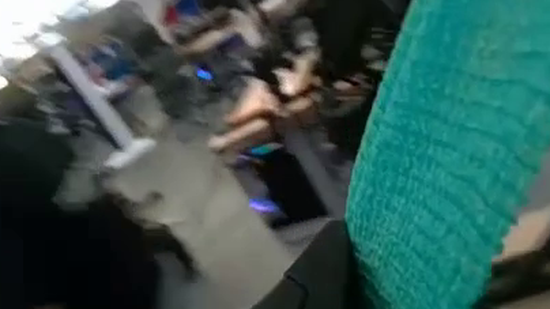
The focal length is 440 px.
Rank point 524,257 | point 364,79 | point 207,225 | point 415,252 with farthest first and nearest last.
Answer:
point 207,225, point 524,257, point 364,79, point 415,252

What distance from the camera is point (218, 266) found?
2.595 meters

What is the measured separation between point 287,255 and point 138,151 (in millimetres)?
1570

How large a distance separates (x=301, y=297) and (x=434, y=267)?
0.022 metres

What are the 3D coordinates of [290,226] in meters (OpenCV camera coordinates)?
(0.094, 0.417, 2.542)

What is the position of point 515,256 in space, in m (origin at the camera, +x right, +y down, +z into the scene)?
(0.396, 0.168, 0.692)

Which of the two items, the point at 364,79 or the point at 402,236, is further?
the point at 364,79

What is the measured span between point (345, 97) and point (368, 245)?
407 millimetres

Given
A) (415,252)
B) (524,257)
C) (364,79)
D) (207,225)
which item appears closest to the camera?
(415,252)

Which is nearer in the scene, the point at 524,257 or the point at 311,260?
the point at 311,260

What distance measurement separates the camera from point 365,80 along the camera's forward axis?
1.482ft

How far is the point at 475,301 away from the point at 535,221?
0.815 m

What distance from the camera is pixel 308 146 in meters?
2.173

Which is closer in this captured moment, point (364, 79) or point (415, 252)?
point (415, 252)

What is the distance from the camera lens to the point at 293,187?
2.378 meters

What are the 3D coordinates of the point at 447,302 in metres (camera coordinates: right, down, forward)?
(0.025, 0.021, 0.061)

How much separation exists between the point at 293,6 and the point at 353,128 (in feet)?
9.015

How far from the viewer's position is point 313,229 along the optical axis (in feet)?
7.902

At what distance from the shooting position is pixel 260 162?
2.347m

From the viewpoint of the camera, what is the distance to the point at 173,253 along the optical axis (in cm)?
260.5

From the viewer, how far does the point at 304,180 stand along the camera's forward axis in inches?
91.48

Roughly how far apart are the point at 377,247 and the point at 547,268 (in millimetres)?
698

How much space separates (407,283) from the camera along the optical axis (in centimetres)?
6.9
